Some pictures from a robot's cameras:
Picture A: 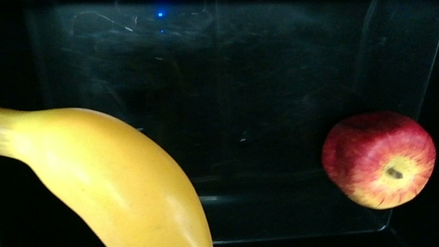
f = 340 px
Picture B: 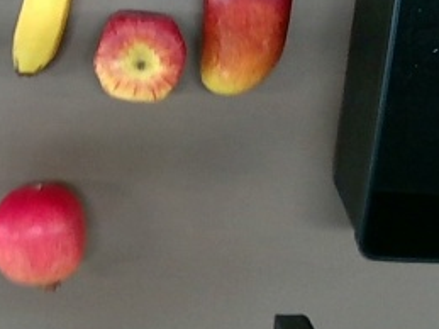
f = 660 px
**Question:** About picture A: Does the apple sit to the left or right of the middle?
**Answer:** right

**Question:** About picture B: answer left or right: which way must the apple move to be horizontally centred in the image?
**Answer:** right

